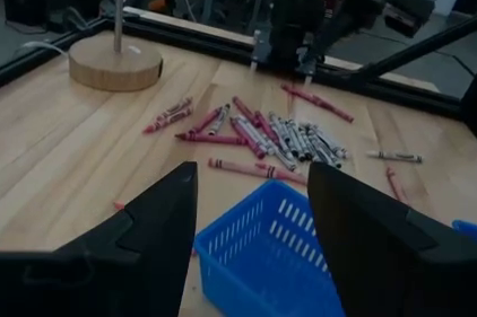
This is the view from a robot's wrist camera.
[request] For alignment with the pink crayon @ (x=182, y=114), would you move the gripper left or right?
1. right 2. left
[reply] 2. left
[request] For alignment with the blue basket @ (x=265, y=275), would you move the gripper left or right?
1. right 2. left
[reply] 1. right
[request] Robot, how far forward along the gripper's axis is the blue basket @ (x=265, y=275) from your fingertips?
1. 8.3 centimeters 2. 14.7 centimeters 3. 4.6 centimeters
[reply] 2. 14.7 centimeters
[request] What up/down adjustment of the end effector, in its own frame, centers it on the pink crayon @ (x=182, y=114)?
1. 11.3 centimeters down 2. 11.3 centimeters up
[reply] 1. 11.3 centimeters down
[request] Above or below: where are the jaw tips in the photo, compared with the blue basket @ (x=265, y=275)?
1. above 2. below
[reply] 1. above
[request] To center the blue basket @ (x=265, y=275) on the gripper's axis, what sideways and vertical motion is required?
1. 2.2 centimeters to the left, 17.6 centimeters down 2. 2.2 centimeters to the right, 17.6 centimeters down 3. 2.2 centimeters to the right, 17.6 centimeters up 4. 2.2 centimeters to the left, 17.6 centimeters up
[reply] 2. 2.2 centimeters to the right, 17.6 centimeters down
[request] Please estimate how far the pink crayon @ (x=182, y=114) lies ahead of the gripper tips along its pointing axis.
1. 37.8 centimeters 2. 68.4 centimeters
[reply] 1. 37.8 centimeters
